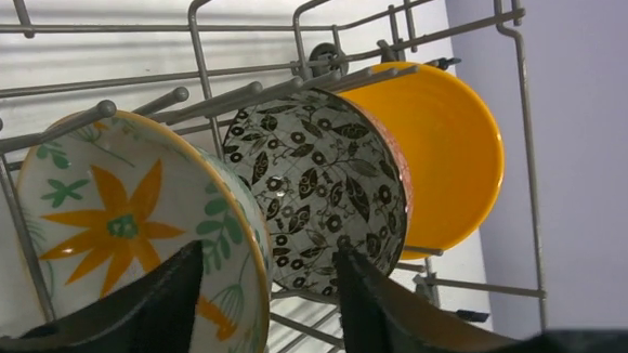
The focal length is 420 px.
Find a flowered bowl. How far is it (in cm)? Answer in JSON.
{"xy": [116, 193], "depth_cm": 19.1}
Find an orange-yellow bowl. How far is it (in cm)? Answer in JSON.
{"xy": [441, 122], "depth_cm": 25.8}
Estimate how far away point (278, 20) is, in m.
0.33
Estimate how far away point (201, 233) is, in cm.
19.1
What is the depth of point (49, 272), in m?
0.18
